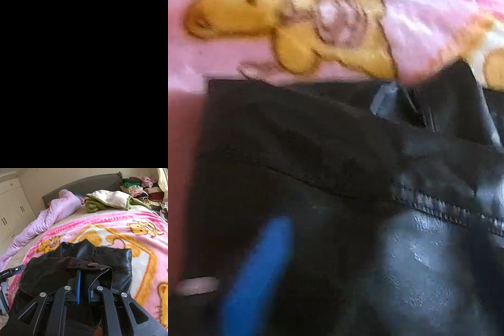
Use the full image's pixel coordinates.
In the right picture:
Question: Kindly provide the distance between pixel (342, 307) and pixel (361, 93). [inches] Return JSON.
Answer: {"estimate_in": 5.5}

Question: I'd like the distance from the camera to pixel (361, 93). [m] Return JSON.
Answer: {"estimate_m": 0.219}

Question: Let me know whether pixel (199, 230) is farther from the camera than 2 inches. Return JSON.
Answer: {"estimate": true}

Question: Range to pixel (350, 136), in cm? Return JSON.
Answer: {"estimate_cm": 16.8}

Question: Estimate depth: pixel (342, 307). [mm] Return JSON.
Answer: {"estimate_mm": 127}

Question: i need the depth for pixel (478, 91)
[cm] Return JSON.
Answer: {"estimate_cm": 24.9}

